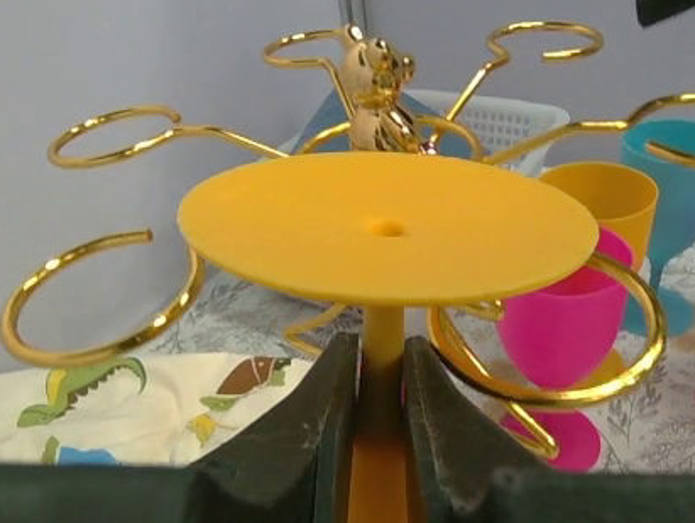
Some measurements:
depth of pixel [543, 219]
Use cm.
11.7 cm.
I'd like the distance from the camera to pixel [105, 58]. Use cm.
59.4 cm.
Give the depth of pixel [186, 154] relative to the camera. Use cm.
70.1 cm.
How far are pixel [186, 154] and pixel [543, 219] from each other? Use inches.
24.7 in.
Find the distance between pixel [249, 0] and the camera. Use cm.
73.8 cm.
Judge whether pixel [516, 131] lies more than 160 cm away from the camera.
No.
